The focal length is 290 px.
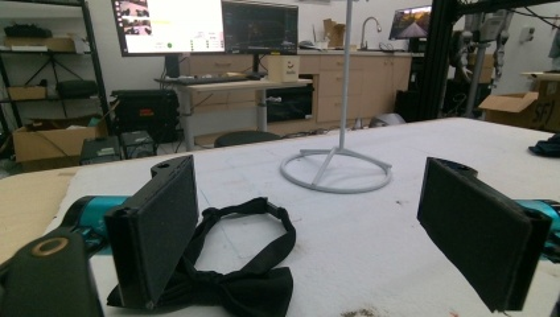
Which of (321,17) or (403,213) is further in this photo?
(321,17)

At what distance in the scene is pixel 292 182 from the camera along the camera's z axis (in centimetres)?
32.0

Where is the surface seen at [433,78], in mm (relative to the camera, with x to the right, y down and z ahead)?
(776, -395, 1426)

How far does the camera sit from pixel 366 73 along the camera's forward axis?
3.168 metres

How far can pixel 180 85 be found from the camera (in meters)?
1.470

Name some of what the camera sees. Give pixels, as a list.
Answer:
- bow tie (231, 280)

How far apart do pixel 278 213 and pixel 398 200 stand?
125 mm

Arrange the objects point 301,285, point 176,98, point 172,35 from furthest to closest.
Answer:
point 176,98
point 172,35
point 301,285

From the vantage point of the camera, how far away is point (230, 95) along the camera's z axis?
257.4cm

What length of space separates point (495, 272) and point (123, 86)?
3.066 meters

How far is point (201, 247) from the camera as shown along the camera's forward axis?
0.205m

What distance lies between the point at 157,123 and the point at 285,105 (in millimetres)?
1206

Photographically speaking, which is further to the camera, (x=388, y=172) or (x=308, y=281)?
(x=388, y=172)

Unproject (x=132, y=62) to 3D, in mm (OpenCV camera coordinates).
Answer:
(-1353, -875, 2630)

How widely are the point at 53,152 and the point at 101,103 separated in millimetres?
611

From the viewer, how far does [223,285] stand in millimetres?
158

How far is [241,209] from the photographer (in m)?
0.254

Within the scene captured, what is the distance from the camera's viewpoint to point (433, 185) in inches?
3.63
